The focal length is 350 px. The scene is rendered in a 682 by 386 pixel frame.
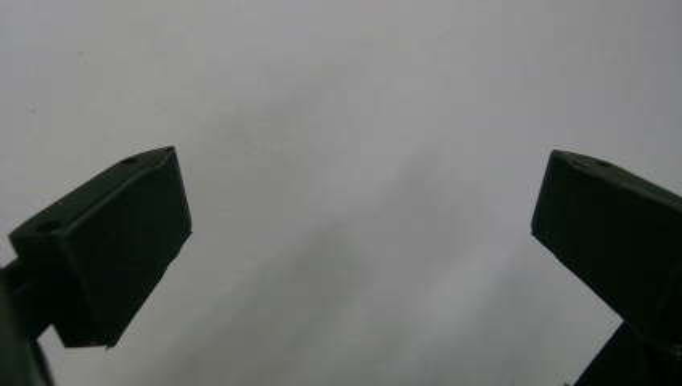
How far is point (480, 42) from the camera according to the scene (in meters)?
0.19

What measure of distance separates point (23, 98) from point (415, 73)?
0.19m

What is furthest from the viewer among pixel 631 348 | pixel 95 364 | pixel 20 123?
pixel 20 123

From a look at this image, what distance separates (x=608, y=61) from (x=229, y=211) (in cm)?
21.0

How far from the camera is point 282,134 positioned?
165 millimetres

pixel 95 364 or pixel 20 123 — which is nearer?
pixel 95 364

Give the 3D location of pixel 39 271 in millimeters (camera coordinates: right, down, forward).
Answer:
(-48, 12, 55)

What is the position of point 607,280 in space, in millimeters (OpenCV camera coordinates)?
(51, 17, 67)

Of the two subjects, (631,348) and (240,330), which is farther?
(240,330)

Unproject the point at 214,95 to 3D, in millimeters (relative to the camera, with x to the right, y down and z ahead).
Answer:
(-63, -48, 173)

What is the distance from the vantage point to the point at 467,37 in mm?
190

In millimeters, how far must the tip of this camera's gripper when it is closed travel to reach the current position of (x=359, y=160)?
54

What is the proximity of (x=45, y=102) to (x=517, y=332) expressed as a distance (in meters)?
0.24

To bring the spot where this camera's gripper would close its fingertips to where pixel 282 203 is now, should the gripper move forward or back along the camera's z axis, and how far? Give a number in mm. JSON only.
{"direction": "forward", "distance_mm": 44}

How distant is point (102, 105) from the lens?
0.17m

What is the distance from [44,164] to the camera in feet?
0.51

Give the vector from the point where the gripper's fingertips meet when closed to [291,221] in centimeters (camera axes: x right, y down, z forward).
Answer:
(-2.6, 1.7, 4.2)

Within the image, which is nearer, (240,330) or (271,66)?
(240,330)

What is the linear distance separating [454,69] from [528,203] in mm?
78

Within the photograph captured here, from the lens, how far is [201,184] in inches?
6.09

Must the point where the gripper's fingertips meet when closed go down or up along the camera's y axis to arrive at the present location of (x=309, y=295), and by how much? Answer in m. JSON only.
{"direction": "down", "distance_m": 0.045}

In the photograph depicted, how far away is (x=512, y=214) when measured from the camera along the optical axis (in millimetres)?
153

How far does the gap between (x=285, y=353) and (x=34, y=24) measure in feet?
0.70

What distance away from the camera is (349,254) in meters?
0.14

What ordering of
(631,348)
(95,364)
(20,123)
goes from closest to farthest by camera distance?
1. (631,348)
2. (95,364)
3. (20,123)

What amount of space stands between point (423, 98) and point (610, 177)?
0.384 feet

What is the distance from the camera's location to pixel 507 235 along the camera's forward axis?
149mm
